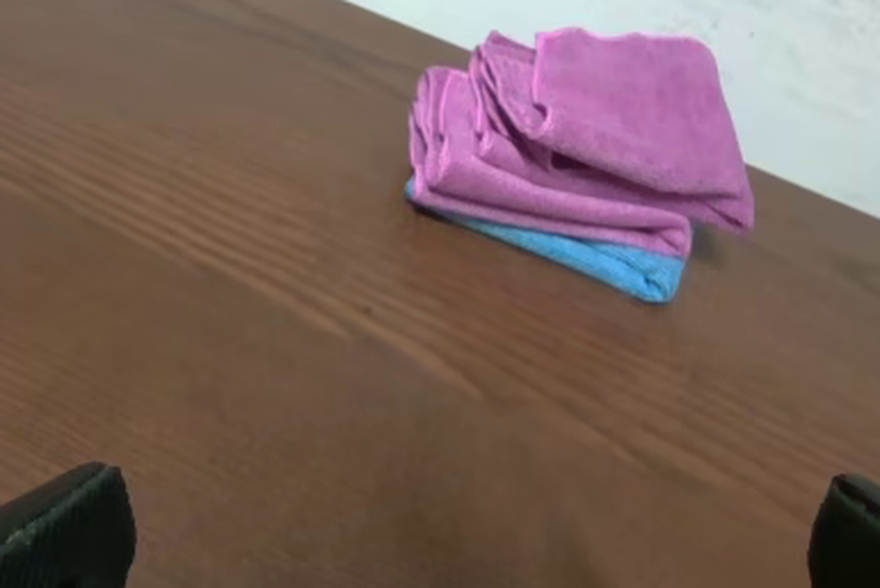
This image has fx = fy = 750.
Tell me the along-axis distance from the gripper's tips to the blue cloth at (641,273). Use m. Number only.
0.284
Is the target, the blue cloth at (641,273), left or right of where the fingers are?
right
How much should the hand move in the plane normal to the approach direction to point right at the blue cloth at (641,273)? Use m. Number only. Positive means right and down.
(0.094, 0.119)
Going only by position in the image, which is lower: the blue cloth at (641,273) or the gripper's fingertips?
the gripper's fingertips
